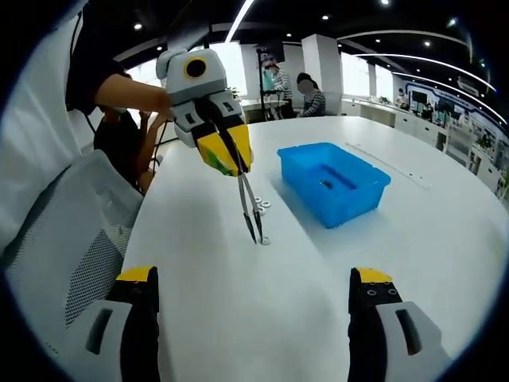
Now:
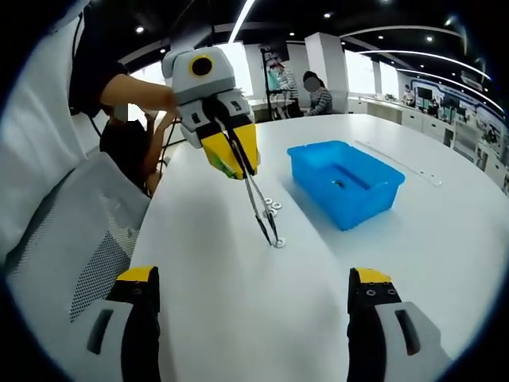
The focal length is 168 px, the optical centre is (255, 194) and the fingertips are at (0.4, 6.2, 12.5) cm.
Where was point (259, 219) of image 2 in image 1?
[247, 217]
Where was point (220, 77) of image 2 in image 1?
[213, 79]
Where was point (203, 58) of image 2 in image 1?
[198, 60]
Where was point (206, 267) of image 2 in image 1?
[198, 263]
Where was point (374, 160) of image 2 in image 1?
[363, 162]
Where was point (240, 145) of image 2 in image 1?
[234, 144]
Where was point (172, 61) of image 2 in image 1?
[167, 62]
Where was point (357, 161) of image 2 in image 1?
[346, 162]
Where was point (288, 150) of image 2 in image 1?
[278, 150]
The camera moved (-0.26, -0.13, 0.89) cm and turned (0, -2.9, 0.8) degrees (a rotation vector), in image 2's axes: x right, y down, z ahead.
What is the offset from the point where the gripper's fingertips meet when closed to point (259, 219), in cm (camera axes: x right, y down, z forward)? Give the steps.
Same point in image 1: (247, 217)
Lens distortion: small
Corrected for the turn = (247, 217) rotated by (0, 2.9, -0.8) degrees = (256, 217)
Parallax in x = 256 - 259 = -3 px, too small to triangulate
Depth ≈ 18.3 cm
Right of the camera = (x - centre x) × depth / focal length = (259 - 255) × 18.3 / 168 = 0.4 cm
Down from the camera = (y - centre y) × depth / focal length = (219 - 194) × 18.3 / 168 = 2.7 cm
Offset = (right, down, depth) - fingertips = (0.4, 2.7, 18.3) - (0.4, 6.2, 12.5) = (0.0, -3.5, 5.8) cm
Would closing now pinch that exact spot? no
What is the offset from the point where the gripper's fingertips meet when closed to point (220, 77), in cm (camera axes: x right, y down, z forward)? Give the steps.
Same point in image 1: (213, 79)
Lens distortion: too large to triangulate
Depth ≈ 16.1 cm
Right of the camera ≈ -4.2 cm
Down from the camera ≈ -13.8 cm
Offset = (right, down, depth) - fingertips = (-4.2, -13.8, 16.1) - (0.4, 6.2, 12.5) = (-4.6, -20.0, 3.6) cm
Would closing now pinch that exact spot? no
